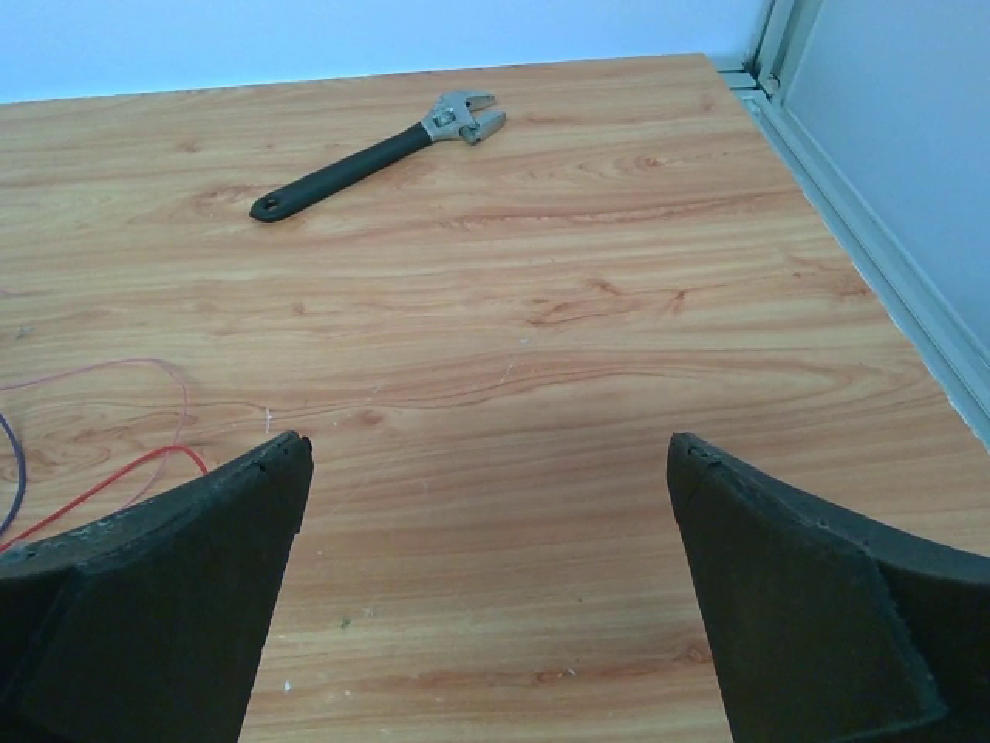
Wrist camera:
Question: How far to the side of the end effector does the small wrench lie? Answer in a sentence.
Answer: Relative to the jaws, the side-to-side position of the small wrench is 2.0 cm to the left.

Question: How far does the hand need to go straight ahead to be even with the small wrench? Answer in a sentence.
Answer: The axial distance from the jaws to the small wrench is 31.7 cm.

